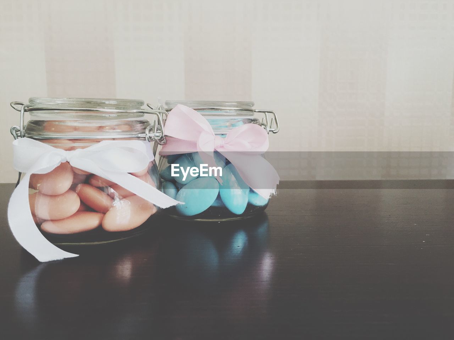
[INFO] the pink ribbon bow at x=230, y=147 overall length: 7.7 cm
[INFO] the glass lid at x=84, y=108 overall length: 6.3 cm
